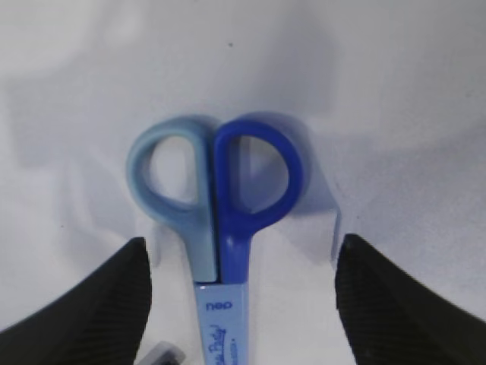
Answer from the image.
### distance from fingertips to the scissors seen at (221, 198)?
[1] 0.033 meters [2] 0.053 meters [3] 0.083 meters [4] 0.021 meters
[4]

